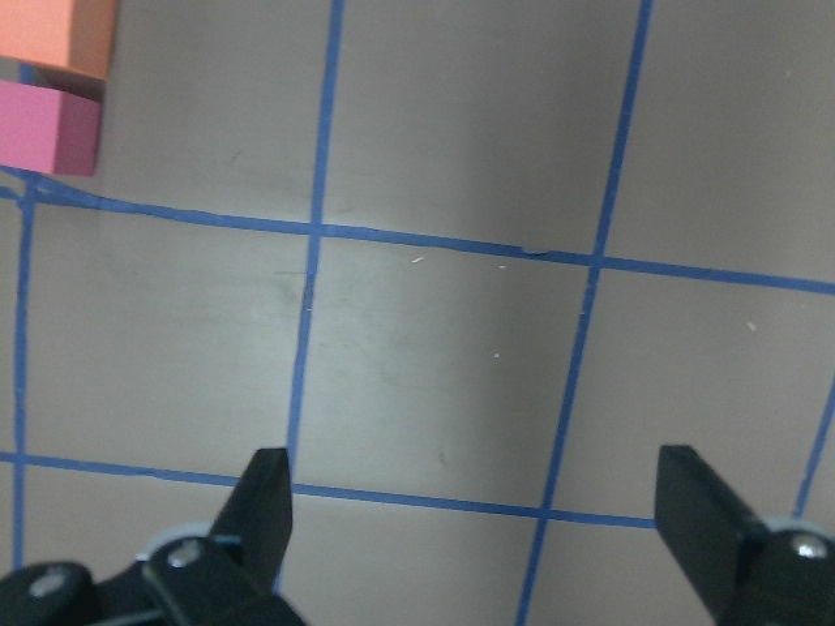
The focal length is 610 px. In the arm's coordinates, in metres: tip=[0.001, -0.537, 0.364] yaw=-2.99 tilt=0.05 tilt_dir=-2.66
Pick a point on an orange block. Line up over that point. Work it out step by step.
Orange block: pixel (65, 35)
Spot straight below the gripper: (432, 275)
Error right in the picture ≈ -0.253 m
Error up in the picture ≈ 0.179 m
Picture right, in the arm's axes = (cos(yaw), sin(yaw)) = (cos(-2.99), sin(-2.99)) = (-0.989, -0.151)
Picture up, in the arm's axes = (-sin(yaw), cos(yaw)) = (0.151, -0.989)
Move = error right × picture right + error up × picture up = -0.253 × (-0.989, -0.151) + 0.179 × (0.151, -0.989) = (0.277, -0.139) m
Goal = tip + move = (0.001, -0.537) + (0.277, -0.139) = (0.278, -0.676) m
Length of the move = √(0.277² + (-0.139)²) = 0.310 m
Lined up before moving (within 0.02 m)? 0.310 ≥ 0.02, so no
